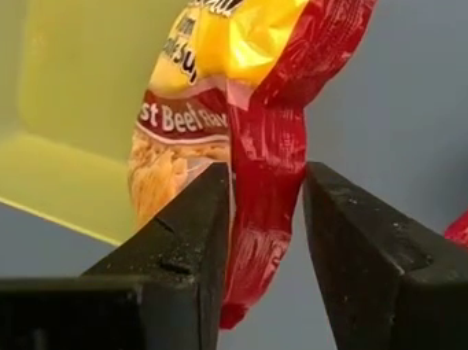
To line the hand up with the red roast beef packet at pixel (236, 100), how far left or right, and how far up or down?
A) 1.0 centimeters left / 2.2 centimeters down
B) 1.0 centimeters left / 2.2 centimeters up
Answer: B
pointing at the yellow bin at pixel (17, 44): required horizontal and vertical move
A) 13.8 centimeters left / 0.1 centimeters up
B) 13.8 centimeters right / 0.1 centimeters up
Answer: A
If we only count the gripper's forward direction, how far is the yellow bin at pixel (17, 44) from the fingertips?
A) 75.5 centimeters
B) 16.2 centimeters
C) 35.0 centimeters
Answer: B
